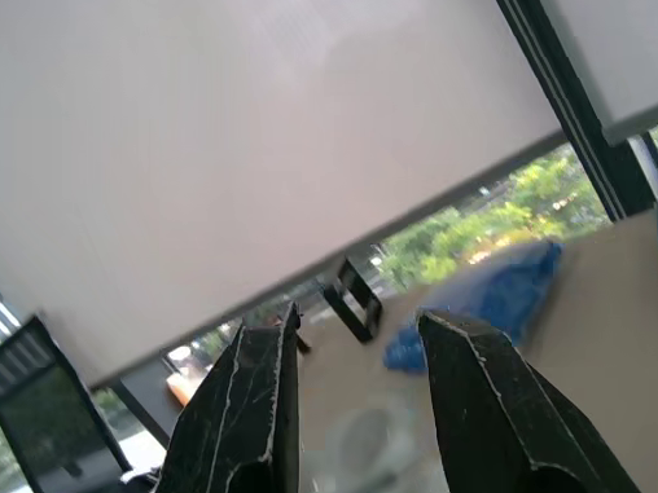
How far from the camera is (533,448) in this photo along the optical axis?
2.40 inches

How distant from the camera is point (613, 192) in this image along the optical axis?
2.134ft

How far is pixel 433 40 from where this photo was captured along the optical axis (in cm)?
76.0

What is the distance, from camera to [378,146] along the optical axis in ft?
2.824

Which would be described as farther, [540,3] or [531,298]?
[540,3]

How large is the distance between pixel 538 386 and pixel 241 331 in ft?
0.151

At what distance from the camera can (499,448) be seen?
6.6 cm

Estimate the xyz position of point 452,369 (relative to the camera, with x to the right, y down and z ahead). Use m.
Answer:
(0.021, 0.021, 0.085)

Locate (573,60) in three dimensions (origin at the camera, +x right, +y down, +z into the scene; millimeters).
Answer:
(303, -232, 632)

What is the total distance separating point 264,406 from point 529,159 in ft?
2.620

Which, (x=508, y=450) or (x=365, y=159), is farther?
(x=365, y=159)

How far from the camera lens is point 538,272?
1.421 ft

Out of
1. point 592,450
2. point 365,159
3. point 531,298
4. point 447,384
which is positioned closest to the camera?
point 592,450

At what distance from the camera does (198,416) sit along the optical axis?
0.066 meters

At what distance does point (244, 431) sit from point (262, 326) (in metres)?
0.024

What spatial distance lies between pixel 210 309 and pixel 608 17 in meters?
0.921

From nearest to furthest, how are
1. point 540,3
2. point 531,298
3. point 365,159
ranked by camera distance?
point 531,298
point 540,3
point 365,159

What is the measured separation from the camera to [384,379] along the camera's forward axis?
1.785 feet

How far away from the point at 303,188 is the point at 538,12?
0.481 m

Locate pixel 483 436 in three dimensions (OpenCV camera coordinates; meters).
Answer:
(0.022, 0.027, 0.071)

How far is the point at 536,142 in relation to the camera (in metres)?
0.767

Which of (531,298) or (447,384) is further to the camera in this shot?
(531,298)

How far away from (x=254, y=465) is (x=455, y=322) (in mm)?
48
